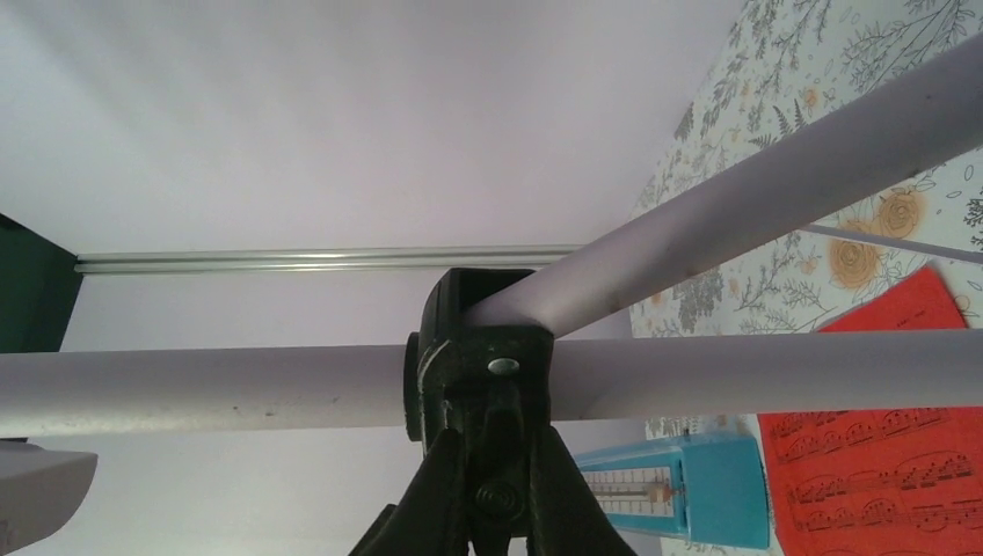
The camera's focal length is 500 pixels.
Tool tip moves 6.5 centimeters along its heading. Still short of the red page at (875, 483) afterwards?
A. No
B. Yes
B
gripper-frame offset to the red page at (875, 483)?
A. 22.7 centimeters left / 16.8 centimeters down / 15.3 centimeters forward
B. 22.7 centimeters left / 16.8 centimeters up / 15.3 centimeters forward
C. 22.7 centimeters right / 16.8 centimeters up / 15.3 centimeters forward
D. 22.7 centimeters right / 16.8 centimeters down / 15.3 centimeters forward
D
